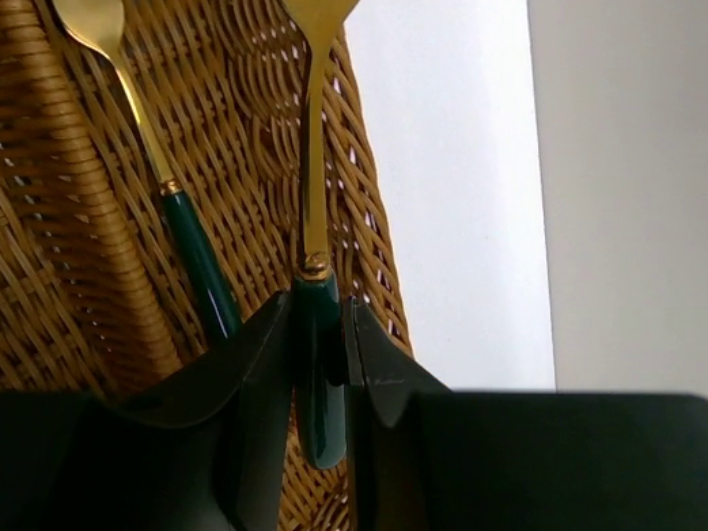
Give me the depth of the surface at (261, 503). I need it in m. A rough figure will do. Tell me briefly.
The depth of the surface at (261, 503) is 0.10 m.
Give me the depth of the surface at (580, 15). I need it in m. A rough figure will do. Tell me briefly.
The depth of the surface at (580, 15) is 0.40 m.
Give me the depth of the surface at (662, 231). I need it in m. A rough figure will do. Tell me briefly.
The depth of the surface at (662, 231) is 0.44 m.
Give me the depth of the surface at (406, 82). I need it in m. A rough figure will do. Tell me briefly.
The depth of the surface at (406, 82) is 0.31 m.
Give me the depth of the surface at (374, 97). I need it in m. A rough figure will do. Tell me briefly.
The depth of the surface at (374, 97) is 0.29 m.
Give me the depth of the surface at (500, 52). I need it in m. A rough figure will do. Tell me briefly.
The depth of the surface at (500, 52) is 0.39 m.
